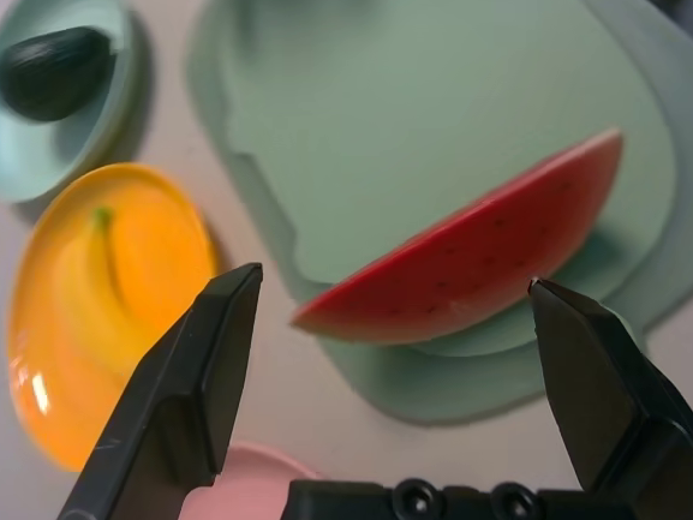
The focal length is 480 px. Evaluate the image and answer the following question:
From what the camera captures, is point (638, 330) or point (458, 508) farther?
point (638, 330)

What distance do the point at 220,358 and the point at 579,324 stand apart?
7.2 cm

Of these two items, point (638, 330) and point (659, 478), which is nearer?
point (659, 478)

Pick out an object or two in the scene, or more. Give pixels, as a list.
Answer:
- wedge (475, 257)

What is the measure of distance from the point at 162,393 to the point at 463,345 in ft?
0.58

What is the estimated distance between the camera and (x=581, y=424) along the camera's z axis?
95mm

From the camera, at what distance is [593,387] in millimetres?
90

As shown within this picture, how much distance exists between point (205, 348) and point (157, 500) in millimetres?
25

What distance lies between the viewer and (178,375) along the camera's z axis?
81mm

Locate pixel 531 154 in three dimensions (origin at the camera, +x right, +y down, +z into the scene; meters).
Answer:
(0.089, -0.051, 0.227)

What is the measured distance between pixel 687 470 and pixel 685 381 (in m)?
0.15

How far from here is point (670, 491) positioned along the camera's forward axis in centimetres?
7.4

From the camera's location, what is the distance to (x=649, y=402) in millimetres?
77

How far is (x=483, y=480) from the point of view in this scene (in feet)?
0.71

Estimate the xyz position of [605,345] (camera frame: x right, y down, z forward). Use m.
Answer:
(0.050, 0.016, 0.089)

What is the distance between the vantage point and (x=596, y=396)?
0.293ft

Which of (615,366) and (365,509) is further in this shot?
(615,366)

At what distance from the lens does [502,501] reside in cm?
6.0
